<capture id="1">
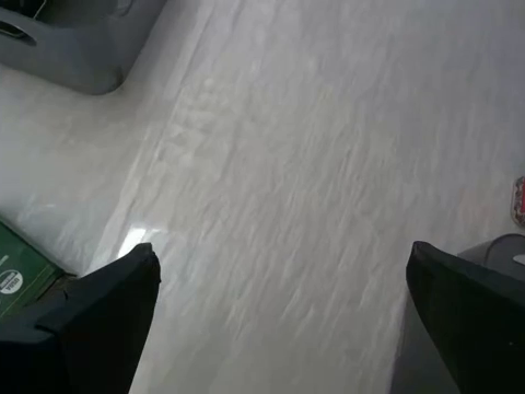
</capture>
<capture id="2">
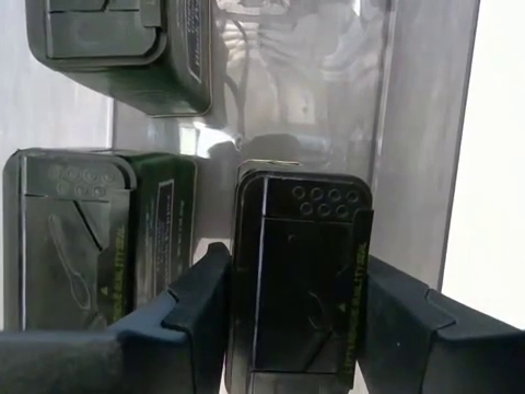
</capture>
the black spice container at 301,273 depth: 0.074 metres
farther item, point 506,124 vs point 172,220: point 506,124
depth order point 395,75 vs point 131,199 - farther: point 395,75
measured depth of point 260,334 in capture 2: 0.075 metres
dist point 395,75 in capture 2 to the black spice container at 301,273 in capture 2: 0.117 metres
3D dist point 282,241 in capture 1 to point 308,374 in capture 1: 0.099 metres
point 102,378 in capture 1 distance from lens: 0.071 metres
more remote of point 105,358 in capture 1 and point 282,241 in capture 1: point 282,241 in capture 1
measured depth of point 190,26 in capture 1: 0.326 metres
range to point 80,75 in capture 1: 0.254 metres
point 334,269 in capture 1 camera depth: 0.284 metres
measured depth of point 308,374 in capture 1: 0.257 metres
